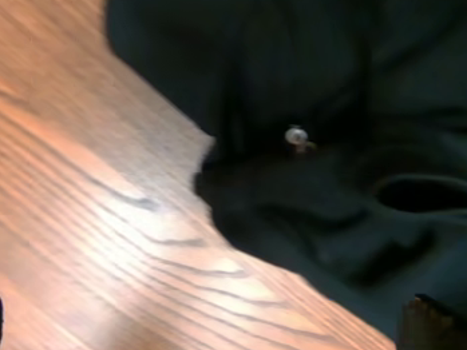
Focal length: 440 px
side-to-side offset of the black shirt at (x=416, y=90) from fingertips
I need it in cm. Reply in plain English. It comes to 10.2 centimeters right.
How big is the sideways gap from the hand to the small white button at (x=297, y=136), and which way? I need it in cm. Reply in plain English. Roughly 4.9 centimeters right.
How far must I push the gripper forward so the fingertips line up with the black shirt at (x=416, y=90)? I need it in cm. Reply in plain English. Roughly 12.7 centimeters ahead of the tips.
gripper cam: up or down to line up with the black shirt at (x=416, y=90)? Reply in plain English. Looks like up.
